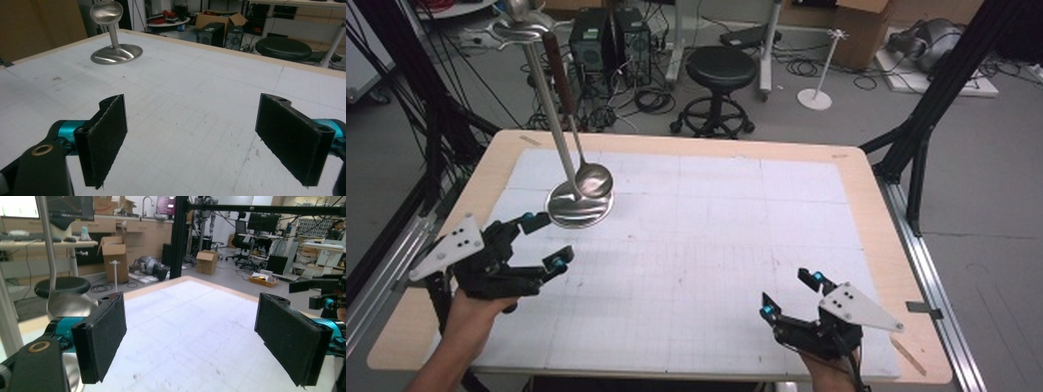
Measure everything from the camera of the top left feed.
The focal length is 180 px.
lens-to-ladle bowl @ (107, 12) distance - 44 cm
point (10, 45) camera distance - 141 cm
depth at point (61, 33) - 165 cm
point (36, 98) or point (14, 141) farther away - Point (36, 98)
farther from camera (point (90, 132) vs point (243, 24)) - Point (243, 24)
